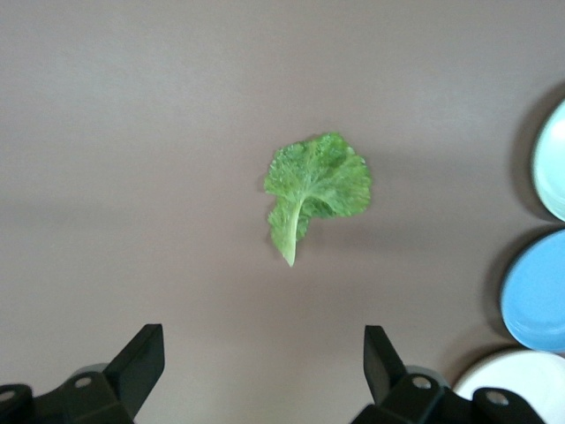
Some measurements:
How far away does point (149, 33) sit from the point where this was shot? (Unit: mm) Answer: 383 mm.
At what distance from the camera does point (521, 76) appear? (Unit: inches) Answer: 16.8 in.
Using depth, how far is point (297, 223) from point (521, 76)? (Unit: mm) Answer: 337 mm.
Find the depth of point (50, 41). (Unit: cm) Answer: 37.8 cm.
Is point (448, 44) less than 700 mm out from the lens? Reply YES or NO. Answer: YES.
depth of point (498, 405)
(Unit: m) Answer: 0.092 m.
